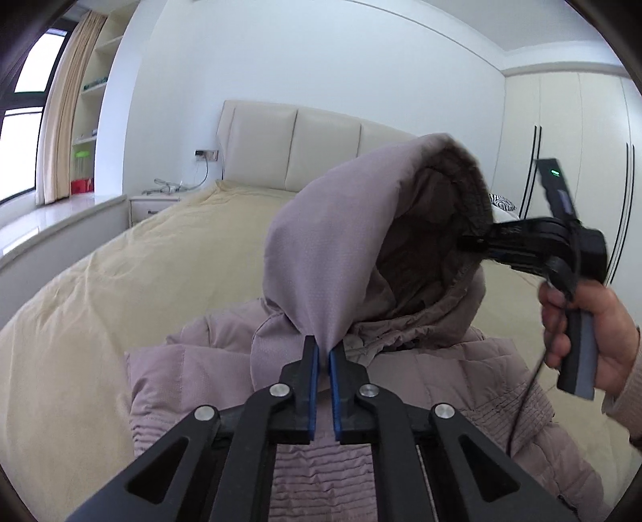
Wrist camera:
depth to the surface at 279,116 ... 1.4 m.
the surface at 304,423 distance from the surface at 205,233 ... 0.6 m.
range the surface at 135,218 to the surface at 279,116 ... 1.2 m.
